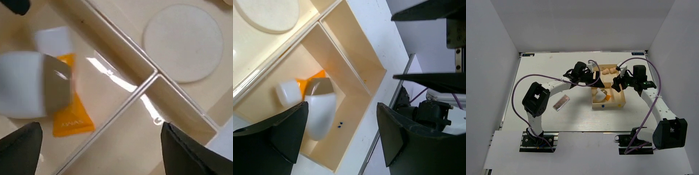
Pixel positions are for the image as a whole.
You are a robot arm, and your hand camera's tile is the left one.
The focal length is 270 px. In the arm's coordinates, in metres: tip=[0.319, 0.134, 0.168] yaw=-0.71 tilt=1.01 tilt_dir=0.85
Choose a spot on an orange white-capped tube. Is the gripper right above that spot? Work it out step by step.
Orange white-capped tube: pixel (69, 116)
Spot straight below the gripper: (102, 130)
Error right in the picture ≈ -0.034 m
Error up in the picture ≈ 0.013 m
Picture right, in the arm's axes = (cos(yaw), sin(yaw)) = (cos(-0.71), sin(-0.71)) = (0.758, -0.652)
Picture up, in the arm's axes = (-sin(yaw), cos(yaw)) = (0.652, 0.758)
Move = error right · picture right + error up · picture up = -0.034 · (0.758, -0.652) + 0.013 · (0.652, 0.758) = (-0.017, 0.032) m
New position = tip + move = (0.319, 0.134) + (-0.017, 0.032) = (0.302, 0.166) m
Length of the move = √((-0.017)² + 0.032²) = 0.036 m
Lined up (within 0.02 m)? 0.036 ≥ 0.02, so no
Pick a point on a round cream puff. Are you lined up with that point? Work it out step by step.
Round cream puff: pixel (183, 42)
Spot straight below the gripper: (102, 130)
Error right in the picture ≈ 0.085 m
Error up in the picture ≈ 0.096 m
Picture right, in the arm's axes = (cos(yaw), sin(yaw)) = (cos(-0.71), sin(-0.71)) = (0.758, -0.652)
Picture up, in the arm's axes = (-sin(yaw), cos(yaw)) = (0.652, 0.758)
Move = error right · picture right + error up · picture up = 0.085 · (0.758, -0.652) + 0.096 · (0.652, 0.758) = (0.127, 0.017) m
New position = tip + move = (0.319, 0.134) + (0.127, 0.017) = (0.446, 0.151) m
Length of the move = √(0.127² + 0.017²) = 0.128 m
Lined up (within 0.02 m)? 0.128 ≥ 0.02, so no
